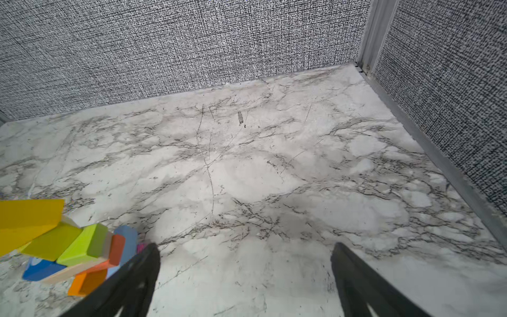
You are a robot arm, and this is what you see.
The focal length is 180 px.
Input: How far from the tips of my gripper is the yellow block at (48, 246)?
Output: 190 mm
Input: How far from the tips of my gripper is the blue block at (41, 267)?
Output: 211 mm
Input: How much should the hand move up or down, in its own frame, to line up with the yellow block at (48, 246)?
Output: 55 mm down
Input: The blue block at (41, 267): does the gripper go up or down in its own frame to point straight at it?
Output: down
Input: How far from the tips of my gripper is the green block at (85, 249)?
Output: 172 mm
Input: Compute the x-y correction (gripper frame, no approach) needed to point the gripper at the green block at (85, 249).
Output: 151 mm left / 65 mm down
